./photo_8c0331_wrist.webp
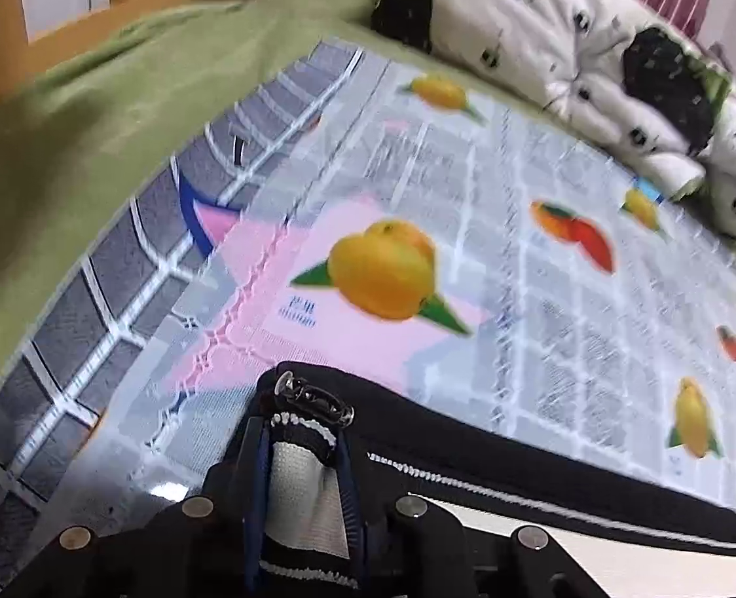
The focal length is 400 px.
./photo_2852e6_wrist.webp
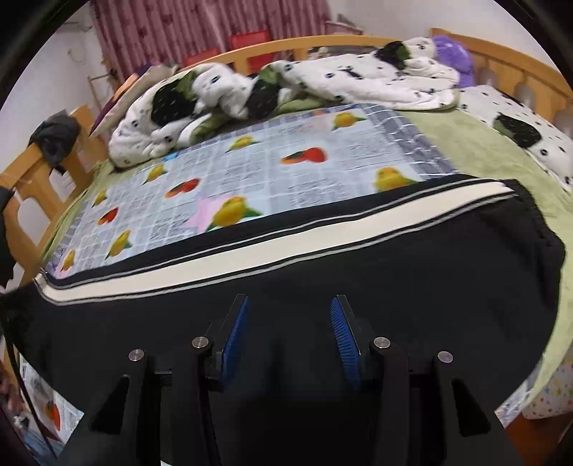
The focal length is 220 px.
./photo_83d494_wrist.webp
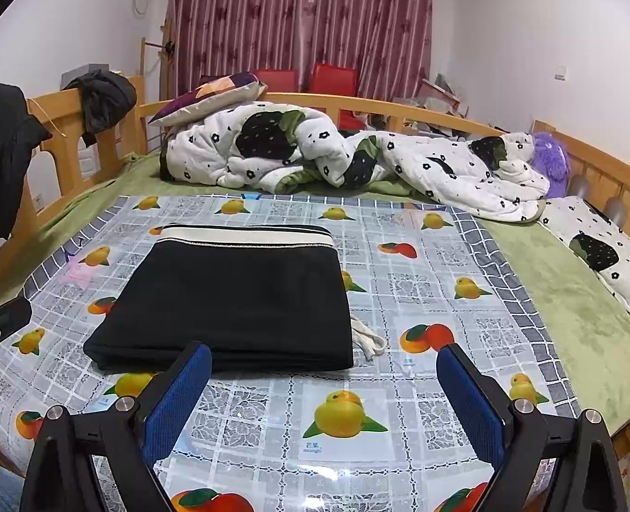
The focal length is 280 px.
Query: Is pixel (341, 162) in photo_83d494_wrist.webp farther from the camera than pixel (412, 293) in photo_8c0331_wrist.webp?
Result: yes
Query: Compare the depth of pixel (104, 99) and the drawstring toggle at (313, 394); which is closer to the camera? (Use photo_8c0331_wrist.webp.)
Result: the drawstring toggle at (313, 394)
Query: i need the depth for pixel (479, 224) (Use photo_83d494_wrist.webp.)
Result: 0.624m
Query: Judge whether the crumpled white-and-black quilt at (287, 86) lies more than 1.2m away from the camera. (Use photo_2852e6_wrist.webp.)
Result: no
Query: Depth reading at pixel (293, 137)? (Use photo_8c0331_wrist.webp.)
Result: 0.249m
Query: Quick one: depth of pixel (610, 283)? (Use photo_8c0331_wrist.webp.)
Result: 0.253m
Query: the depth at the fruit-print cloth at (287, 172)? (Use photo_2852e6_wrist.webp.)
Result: 0.357m
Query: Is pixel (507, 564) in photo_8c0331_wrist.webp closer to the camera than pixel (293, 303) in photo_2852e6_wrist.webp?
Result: yes
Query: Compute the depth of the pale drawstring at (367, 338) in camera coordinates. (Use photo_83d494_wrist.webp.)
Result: 0.361m
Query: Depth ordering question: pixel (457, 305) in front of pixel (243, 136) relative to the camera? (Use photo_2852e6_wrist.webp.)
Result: yes
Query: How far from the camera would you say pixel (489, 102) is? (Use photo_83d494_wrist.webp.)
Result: 1.561m
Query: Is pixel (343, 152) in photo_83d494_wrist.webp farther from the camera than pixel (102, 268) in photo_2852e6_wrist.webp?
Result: yes
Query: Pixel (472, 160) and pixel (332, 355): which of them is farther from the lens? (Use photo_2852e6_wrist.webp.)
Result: pixel (472, 160)
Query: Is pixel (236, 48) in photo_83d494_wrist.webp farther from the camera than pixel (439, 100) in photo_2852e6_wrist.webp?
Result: yes
